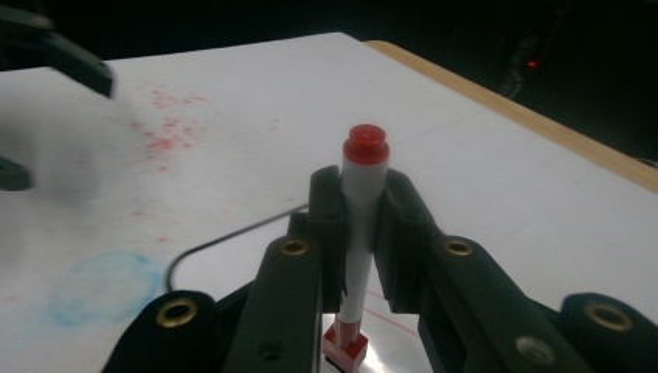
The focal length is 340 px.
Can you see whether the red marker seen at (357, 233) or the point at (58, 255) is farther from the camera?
the point at (58, 255)
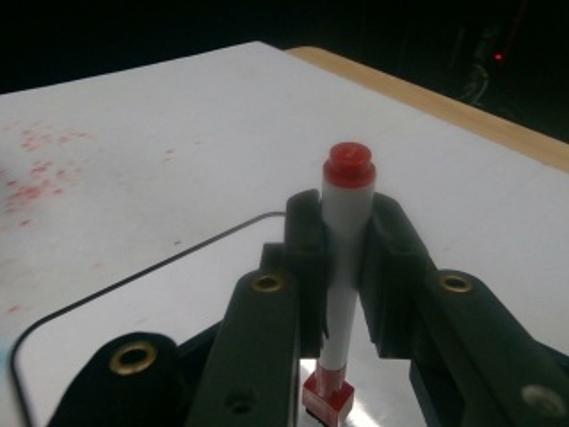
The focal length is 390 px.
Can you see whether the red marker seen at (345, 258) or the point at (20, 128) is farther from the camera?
the point at (20, 128)
